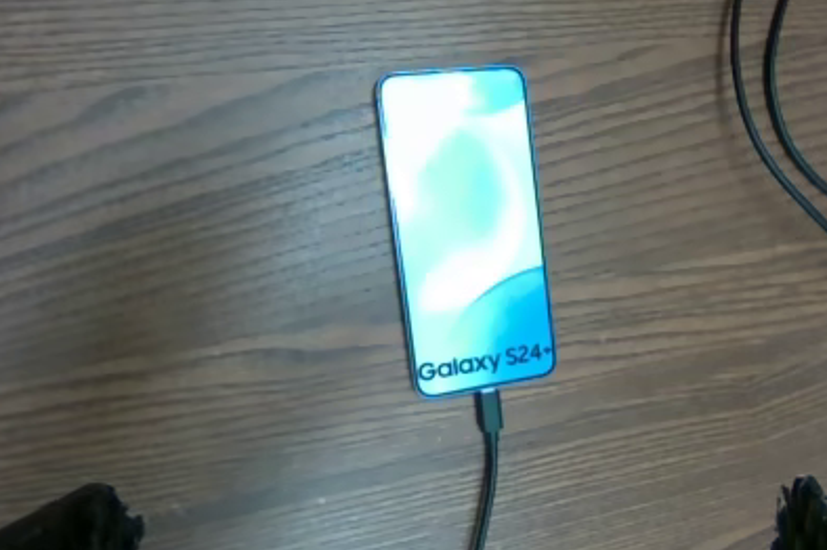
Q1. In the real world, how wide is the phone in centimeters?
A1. 7.5

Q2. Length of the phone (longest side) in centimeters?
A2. 15.7

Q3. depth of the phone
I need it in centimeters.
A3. 33.2

